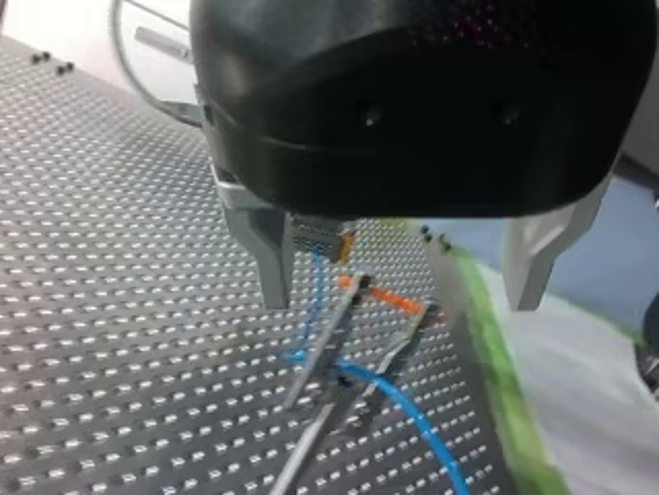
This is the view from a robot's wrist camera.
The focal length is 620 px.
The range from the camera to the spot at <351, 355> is 49 centimetres.
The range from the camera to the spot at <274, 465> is 35 centimetres.
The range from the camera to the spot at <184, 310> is 45 centimetres.
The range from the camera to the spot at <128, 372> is 37 centimetres.
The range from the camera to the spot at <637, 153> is 128 centimetres.
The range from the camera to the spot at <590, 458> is 52 centimetres.
